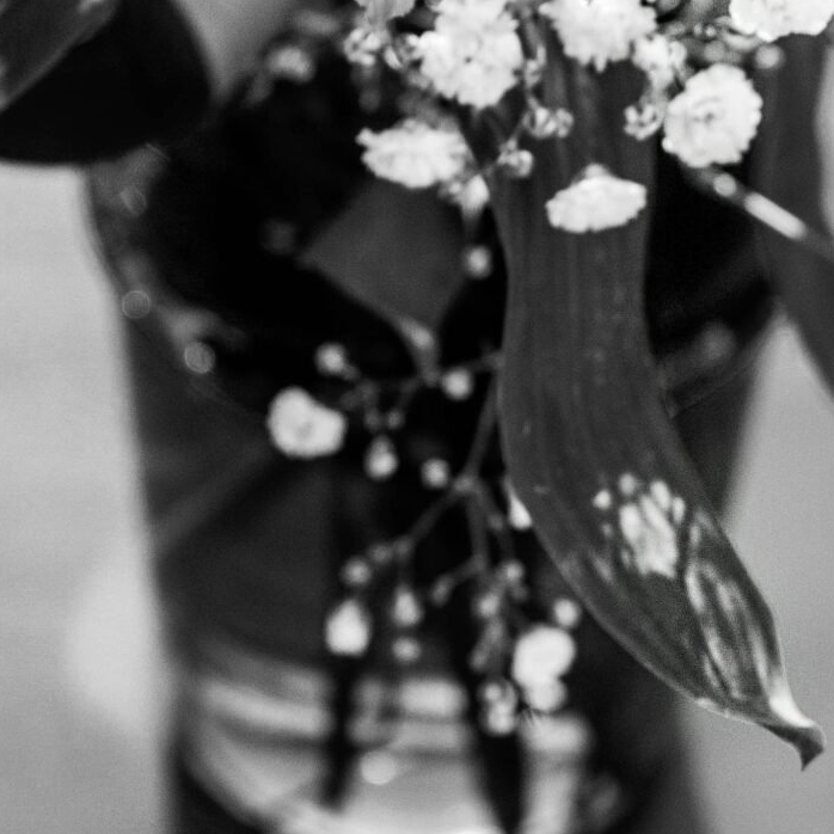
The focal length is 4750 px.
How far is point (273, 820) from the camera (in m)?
0.809
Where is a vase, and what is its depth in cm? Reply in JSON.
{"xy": [298, 527], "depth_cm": 72.7}
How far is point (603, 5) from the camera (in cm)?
54.0
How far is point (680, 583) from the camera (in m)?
0.561
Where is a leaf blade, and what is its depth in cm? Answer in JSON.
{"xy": [621, 437], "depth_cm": 57.5}
